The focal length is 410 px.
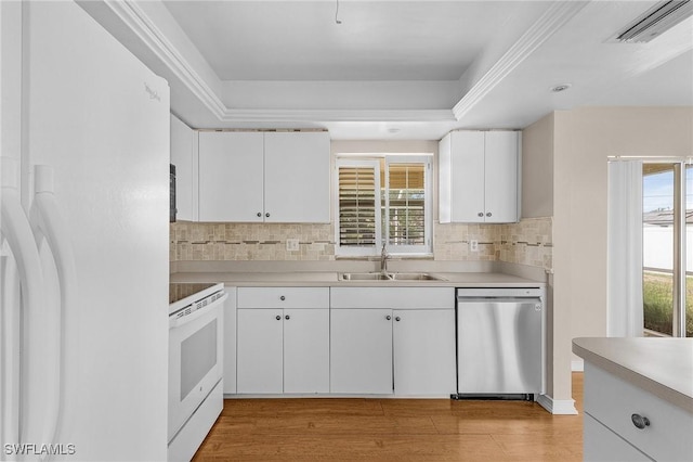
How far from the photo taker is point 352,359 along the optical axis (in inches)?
116

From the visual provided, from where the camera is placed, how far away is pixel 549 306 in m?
2.88

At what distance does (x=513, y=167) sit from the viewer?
327cm

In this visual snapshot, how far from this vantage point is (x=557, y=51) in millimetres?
1926

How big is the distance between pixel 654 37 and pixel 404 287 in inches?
77.4

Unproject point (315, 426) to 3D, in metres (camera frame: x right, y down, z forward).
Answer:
(-0.20, 1.24, 2.57)

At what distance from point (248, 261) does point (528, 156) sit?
2.48 meters

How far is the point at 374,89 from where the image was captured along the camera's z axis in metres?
3.18

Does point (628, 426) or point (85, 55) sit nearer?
point (85, 55)

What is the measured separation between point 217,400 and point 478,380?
1.81 metres

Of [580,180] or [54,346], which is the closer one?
[54,346]

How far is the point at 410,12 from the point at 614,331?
2.95 metres

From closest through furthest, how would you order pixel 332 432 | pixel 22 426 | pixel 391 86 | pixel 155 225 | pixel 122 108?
pixel 22 426
pixel 122 108
pixel 155 225
pixel 332 432
pixel 391 86

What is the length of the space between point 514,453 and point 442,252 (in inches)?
68.2

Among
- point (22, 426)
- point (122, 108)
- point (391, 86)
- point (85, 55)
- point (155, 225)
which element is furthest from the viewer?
point (391, 86)

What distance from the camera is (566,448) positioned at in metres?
2.34

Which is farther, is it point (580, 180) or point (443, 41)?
point (580, 180)

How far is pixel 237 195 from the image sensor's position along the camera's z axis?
3.27 metres

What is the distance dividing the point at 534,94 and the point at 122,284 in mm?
2495

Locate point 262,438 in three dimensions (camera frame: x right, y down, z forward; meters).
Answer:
(-0.50, 1.24, 2.42)

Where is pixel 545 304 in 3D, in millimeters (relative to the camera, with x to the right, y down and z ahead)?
(1424, 524, 2906)

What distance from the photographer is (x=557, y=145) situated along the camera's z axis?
2.83 m

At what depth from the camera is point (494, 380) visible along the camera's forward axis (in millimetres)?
2916
